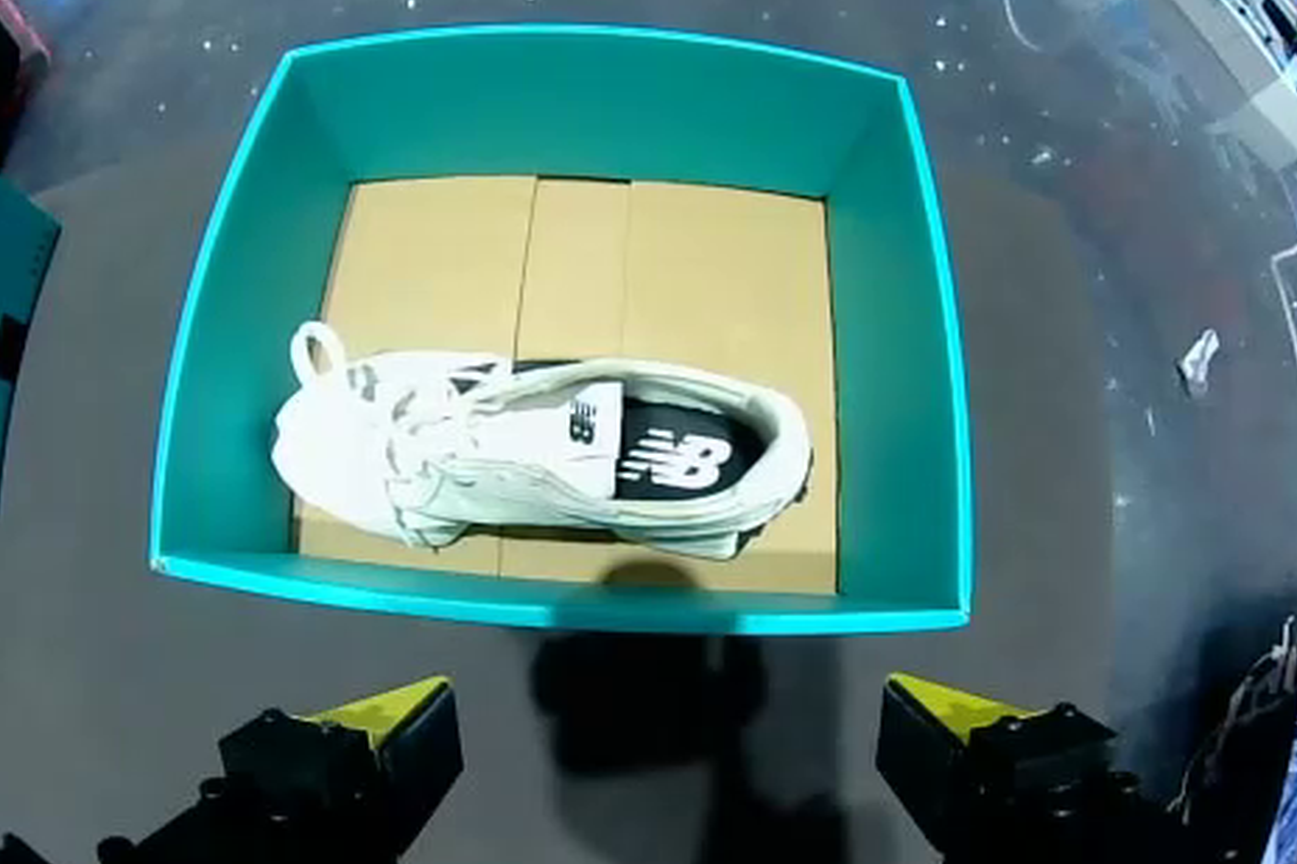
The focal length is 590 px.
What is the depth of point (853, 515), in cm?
34.5
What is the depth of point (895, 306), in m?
0.30
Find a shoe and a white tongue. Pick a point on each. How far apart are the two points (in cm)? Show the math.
Shoe: pixel (417, 445), depth ≈ 25.9 cm
White tongue: pixel (566, 434), depth ≈ 25.4 cm
Gap in the image plane ≈ 7.2 cm
Depth gap = 25.9 − 25.4 = 0.5 cm
Distance = √(gap in the image plane² + depth gap²) = √(7.2² + 0.5²) = 7.2 cm
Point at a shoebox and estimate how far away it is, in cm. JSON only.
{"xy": [529, 194], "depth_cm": 37.3}
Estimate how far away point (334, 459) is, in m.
0.27
